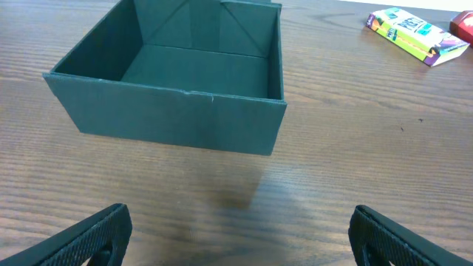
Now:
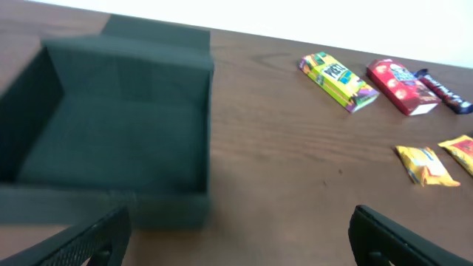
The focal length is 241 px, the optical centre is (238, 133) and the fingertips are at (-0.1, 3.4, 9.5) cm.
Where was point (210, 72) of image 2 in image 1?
[278, 10]
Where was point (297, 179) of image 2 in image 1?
[369, 122]
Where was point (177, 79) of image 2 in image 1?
[245, 21]
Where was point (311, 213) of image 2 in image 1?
[387, 154]
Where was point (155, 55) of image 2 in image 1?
out of view
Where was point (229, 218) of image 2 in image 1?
[297, 149]
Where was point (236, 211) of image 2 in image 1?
[304, 144]
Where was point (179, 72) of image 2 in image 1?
[247, 13]
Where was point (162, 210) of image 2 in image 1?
[235, 117]
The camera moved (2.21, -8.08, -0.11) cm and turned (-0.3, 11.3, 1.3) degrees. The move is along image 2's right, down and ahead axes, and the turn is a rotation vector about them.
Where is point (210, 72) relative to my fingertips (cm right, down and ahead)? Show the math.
Same point in image 1: (278, 10)
Lens distortion: small
Corrected for the turn = (278, 10) rotated by (0.3, -11.3, -1.3) degrees = (227, 10)
Shift in y = 10 - 72 = -62 px
Pixels from centre = 10 - 133 = -123 px
Depth = (focal length · move down - pixels from centre · move ahead) / shift = (241 · (-8.08) - (-123) · (-0.11)) / (-62) = (-1947.28 - 13.53) / (-62) = -1960.81 / (-62) = 31.6 cm
Right of the camera = (x - centre x) · depth / focal length = (210 - 238) · 31.6 / 241 = -3.7 cm
Down from the camera = (y - centre y) · depth / focal length = (72 - 133) · 31.6 / 241 = -8.0 cm
Offset = (right, down, depth) - fingertips = (-3.7, -8.0, 31.6) - (-0.1, 3.4, 9.5) = (-3.6, -11.4, 22.1) cm
Between the fingers? no
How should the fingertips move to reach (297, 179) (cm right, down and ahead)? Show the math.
Same point in image 1: (369, 122)
Lens distortion: small
Corrected for the turn = (369, 122) rotated by (0.3, -11.3, -1.3) degrees = (312, 119)
Shift in y = 119 - 179 = -60 px
Pixels from centre = 119 - 133 = -14 px
Depth = (focal length · move down - pixels from centre · move ahead) / shift = (241 · (-8.08) - (-14) · (-0.11)) / (-60) = (-1947.28 - 1.54) / (-60) = -1948.82 / (-60) = 32.5 cm
Right of the camera = (x - centre x) · depth / focal length = (297 - 238) · 32.5 / 241 = 8.0 cm
Down from the camera = (y - centre y) · depth / focal length = (179 - 133) · 32.5 / 241 = 6.2 cm
Offset = (right, down, depth) - fingertips = (8.0, 6.2, 32.5) - (-0.1, 3.4, 9.5) = (8.1, 2.8, 23.0) cm
Between the fingers? no
